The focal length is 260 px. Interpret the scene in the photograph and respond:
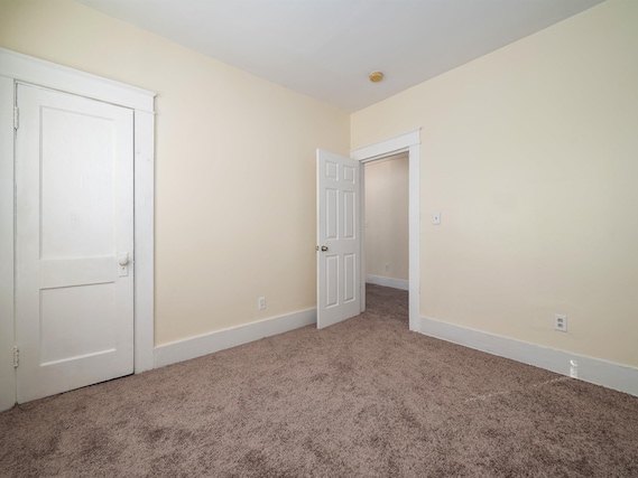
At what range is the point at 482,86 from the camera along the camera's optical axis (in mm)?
2399

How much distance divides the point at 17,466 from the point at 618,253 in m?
3.65

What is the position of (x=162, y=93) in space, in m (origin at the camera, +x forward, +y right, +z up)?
(2.20, -1.30, 1.21)

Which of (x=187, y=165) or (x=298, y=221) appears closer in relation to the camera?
(x=187, y=165)

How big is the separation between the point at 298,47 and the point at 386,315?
310cm

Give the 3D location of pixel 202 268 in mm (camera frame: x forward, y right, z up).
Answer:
(2401, -1058, -264)

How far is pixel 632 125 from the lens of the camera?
5.67ft

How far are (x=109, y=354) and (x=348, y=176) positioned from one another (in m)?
2.87

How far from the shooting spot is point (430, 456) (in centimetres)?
126

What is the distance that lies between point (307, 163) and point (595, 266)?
273 centimetres

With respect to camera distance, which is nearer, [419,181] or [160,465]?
[160,465]

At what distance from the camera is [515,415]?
153cm

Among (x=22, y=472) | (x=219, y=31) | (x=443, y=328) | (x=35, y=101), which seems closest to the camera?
(x=22, y=472)

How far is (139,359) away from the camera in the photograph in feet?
6.84

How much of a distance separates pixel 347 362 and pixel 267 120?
251cm

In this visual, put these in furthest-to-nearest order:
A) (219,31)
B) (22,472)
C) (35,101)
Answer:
(219,31) > (35,101) > (22,472)

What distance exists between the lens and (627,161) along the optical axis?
69.0 inches

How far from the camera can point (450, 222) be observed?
2642 millimetres

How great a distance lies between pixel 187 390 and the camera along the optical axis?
184cm

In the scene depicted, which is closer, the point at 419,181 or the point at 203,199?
the point at 203,199

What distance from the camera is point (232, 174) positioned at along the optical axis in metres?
2.58

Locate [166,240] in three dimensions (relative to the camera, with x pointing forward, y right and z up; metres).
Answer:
(2.21, -1.27, -0.01)

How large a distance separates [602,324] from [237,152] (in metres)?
3.27
